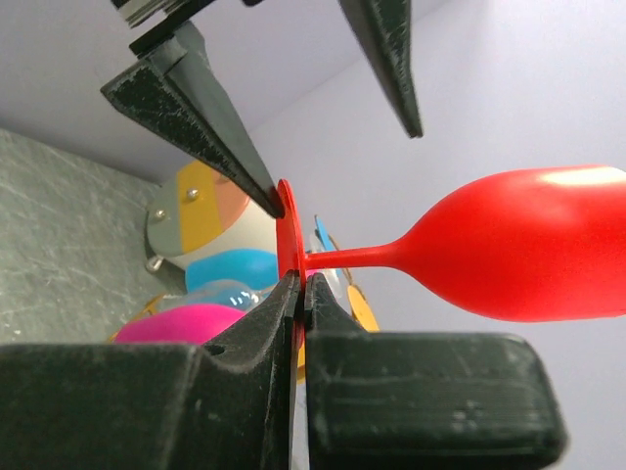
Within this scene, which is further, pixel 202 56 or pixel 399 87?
pixel 202 56

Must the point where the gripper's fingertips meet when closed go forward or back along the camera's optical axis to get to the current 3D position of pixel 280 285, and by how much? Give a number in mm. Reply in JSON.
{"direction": "back", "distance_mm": 23}

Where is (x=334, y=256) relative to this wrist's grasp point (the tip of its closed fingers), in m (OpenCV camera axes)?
(0.009, -0.006, 0.026)

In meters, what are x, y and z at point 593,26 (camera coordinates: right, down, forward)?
(0.527, -0.396, 0.734)

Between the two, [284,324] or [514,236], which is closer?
[284,324]

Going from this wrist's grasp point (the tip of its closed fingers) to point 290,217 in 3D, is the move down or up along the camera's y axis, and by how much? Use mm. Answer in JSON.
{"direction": "up", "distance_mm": 23}

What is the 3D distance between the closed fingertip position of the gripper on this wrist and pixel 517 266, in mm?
91

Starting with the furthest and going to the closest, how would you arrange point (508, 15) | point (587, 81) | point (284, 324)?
point (508, 15) > point (587, 81) > point (284, 324)

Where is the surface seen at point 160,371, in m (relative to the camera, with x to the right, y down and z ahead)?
(-0.013, 0.012, 0.032)

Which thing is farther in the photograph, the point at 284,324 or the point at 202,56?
the point at 202,56

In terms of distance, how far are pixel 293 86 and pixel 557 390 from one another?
2.597ft

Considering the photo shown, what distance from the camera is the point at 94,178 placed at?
2.252 feet

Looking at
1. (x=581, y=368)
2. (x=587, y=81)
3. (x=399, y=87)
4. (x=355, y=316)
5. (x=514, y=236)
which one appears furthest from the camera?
(x=587, y=81)

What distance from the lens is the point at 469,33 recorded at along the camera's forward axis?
805 millimetres

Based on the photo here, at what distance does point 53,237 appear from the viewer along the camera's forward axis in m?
0.539

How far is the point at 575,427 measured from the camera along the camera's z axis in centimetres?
66.8

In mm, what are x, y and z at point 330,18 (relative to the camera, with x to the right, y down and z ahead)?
(18, -397, 709)

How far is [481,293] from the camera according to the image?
0.574 feet

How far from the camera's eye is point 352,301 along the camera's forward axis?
0.461 m

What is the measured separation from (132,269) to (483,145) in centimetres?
70.4

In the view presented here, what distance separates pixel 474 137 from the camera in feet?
2.555

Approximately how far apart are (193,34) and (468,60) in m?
0.779

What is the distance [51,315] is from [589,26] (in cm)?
102.6

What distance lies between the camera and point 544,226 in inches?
6.51

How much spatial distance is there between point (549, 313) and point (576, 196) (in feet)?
0.181

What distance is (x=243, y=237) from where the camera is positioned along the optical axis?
2.176 feet

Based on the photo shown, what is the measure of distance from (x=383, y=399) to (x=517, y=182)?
177 millimetres
